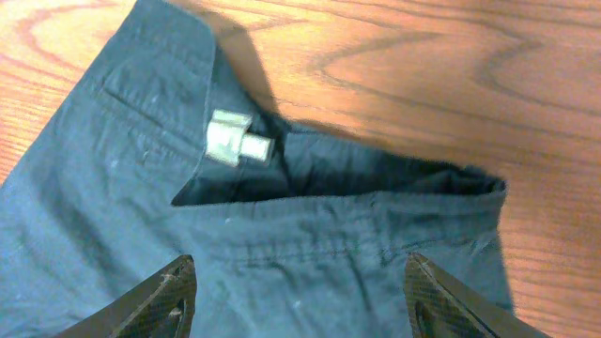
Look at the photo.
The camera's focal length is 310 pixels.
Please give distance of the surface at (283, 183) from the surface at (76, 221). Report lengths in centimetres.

19.5

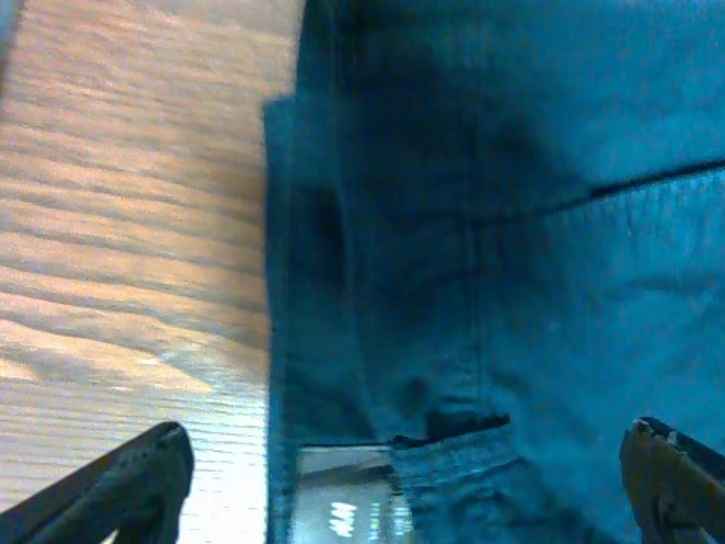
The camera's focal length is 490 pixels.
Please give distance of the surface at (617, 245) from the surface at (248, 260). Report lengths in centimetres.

15.1

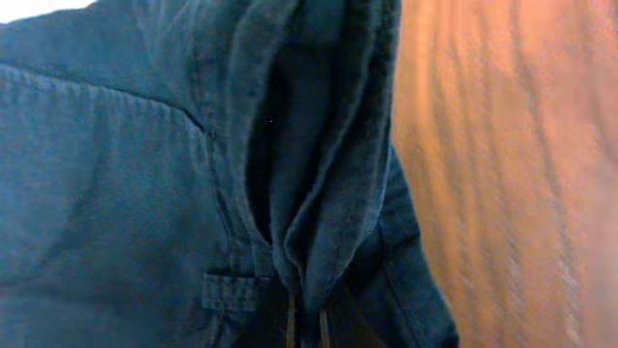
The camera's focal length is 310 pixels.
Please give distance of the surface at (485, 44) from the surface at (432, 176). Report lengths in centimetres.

4.9

